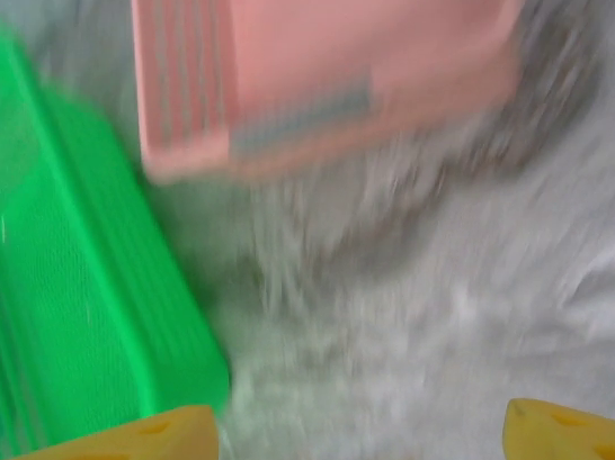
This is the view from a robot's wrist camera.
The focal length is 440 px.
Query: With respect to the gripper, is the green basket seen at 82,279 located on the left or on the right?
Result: Left.
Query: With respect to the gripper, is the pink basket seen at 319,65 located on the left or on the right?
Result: Left.
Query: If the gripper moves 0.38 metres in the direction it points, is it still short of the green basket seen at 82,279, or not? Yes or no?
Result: No.
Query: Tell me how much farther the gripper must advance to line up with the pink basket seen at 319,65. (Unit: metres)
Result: 0.252 metres.
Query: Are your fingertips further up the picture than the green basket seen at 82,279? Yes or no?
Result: No.
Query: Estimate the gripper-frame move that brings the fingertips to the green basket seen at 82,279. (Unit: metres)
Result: Left: 0.244 metres; down: 0.113 metres; forward: 0.277 metres.
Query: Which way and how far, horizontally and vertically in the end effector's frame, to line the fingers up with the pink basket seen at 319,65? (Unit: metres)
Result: Left: 0.024 metres; up: 0.063 metres.
